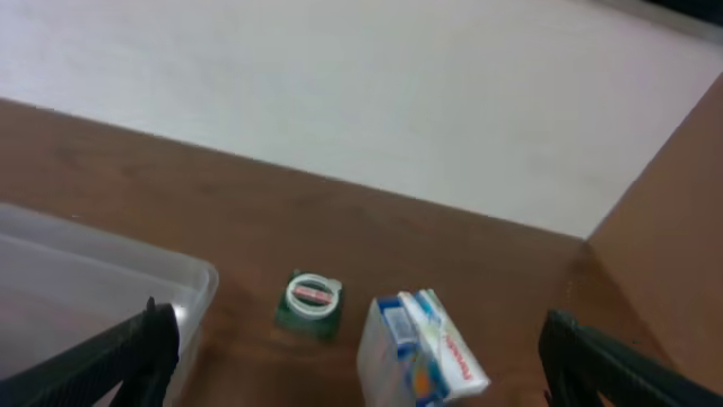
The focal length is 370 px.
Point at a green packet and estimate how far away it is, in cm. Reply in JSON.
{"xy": [312, 297], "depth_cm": 38.8}
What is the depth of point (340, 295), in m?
0.41
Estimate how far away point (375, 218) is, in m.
0.56
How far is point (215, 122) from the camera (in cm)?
56.4
